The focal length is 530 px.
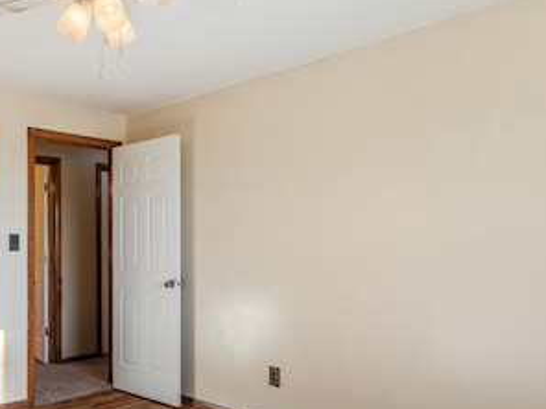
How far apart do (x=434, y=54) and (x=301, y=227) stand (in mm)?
1147

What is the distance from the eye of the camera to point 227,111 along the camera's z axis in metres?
3.74

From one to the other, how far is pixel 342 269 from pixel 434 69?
1.13 metres

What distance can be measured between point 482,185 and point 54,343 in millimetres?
4217

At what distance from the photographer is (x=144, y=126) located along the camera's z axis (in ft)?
14.0

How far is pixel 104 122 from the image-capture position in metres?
4.23

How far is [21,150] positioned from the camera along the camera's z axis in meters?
3.59

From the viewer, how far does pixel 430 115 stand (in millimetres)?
2892

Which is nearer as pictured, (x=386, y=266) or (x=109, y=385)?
(x=386, y=266)

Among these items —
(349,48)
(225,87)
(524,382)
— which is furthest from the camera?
(225,87)

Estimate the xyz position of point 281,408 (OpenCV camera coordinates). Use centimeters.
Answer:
(4, 128, 334)

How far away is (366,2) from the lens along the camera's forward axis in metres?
2.59

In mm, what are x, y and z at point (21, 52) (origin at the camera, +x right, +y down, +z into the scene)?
(-1410, -860, 2807)

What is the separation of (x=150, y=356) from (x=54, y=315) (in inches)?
70.6

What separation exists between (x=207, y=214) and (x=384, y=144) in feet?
4.46

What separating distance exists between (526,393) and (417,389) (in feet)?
1.56

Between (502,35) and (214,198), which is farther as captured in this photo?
(214,198)

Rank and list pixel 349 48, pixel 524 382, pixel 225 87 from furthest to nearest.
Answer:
pixel 225 87
pixel 349 48
pixel 524 382

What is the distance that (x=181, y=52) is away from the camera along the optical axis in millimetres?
3016

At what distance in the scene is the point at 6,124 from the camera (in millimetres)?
3508

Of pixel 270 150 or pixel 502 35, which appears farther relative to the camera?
pixel 270 150

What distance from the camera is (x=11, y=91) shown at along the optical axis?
3.51 meters

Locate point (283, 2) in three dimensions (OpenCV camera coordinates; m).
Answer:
(0.02, -0.90, 2.50)
